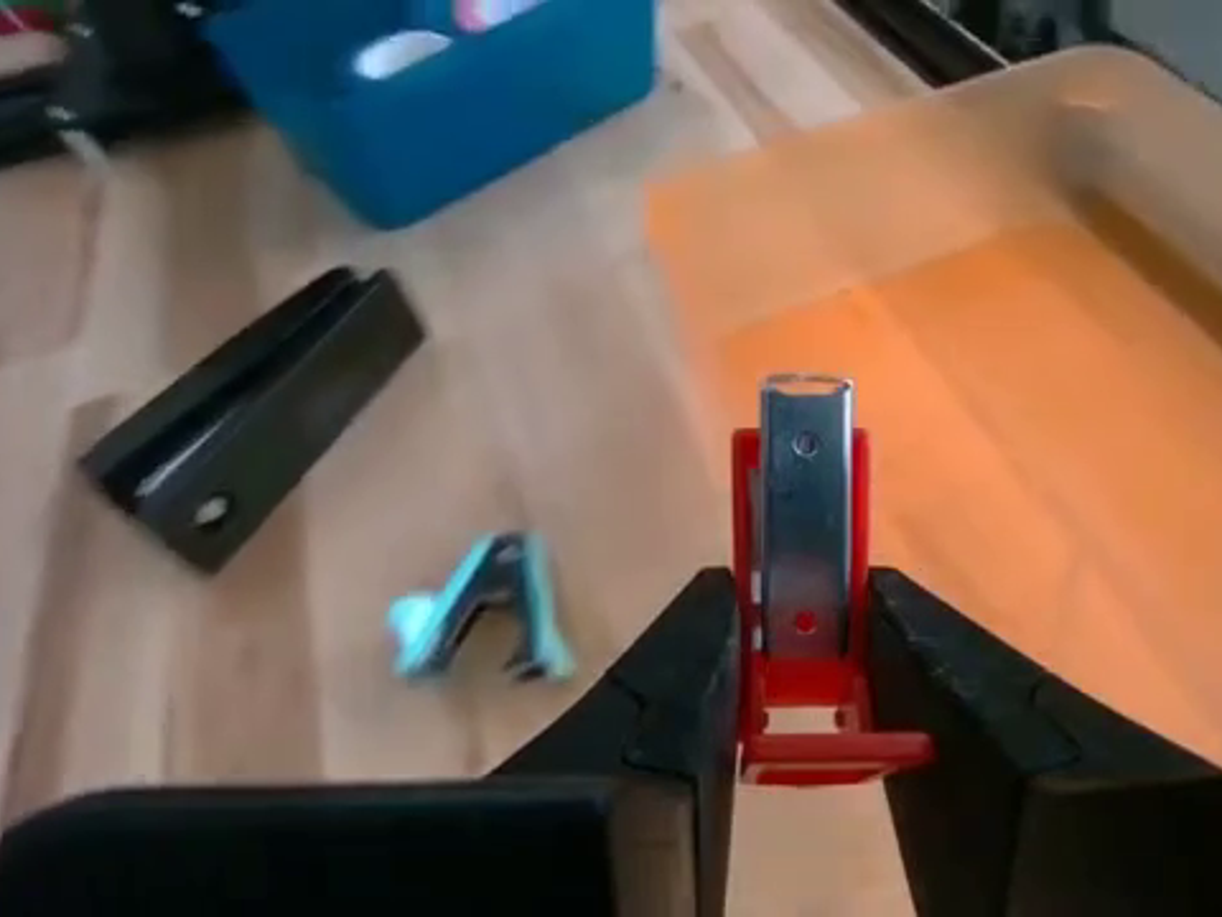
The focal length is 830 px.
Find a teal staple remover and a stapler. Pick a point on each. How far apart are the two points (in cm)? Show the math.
Teal staple remover: pixel (497, 582), depth ≈ 24.3 cm
Stapler: pixel (202, 459), depth ≈ 25.9 cm
Offset in the image plane ≈ 10.5 cm
Depth offset = 25.9 − 24.3 = 1.6 cm
Straight-line distance = √(offset in the image plane² + depth offset²) = √(10.5² + 1.6²) = 10.6 cm
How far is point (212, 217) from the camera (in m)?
0.400
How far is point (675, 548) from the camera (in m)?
0.260
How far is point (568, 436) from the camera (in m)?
0.292
